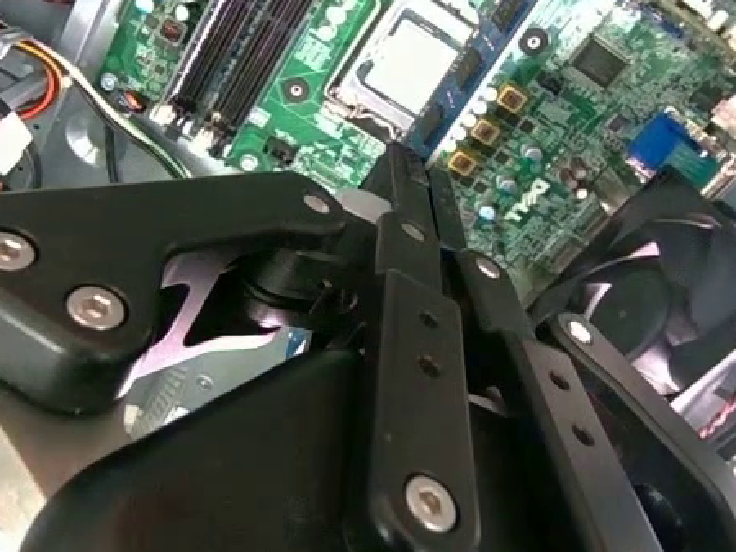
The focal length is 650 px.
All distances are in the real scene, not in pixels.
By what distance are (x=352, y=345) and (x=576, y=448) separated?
3.5cm

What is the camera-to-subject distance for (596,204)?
31.3 cm

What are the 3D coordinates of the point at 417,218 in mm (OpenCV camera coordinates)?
(10, -12, 136)

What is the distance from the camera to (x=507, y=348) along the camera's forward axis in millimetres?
102

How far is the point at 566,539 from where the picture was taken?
0.074m

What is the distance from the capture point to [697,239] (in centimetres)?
22.2

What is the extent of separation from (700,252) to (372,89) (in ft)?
0.482

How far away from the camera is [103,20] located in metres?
0.281

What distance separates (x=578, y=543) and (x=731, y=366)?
133 millimetres

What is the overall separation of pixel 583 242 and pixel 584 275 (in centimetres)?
5.6

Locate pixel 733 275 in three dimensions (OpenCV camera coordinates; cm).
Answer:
(11.2, 0.0, 19.9)

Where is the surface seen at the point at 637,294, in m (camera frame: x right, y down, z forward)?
(0.095, 0.006, 0.230)

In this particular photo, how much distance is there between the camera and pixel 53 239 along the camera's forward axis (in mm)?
79

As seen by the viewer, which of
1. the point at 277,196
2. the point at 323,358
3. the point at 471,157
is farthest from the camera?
the point at 471,157

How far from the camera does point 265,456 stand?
0.072 meters

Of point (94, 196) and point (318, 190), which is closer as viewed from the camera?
point (94, 196)

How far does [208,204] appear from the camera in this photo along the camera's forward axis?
0.332 feet

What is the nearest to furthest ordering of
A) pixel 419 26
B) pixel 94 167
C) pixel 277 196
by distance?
pixel 277 196
pixel 419 26
pixel 94 167

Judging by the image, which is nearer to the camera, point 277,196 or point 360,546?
point 360,546

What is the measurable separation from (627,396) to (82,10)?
274 millimetres

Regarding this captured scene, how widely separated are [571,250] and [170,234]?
0.270 meters

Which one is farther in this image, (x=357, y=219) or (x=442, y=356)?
(x=357, y=219)

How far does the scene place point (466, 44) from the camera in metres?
0.181
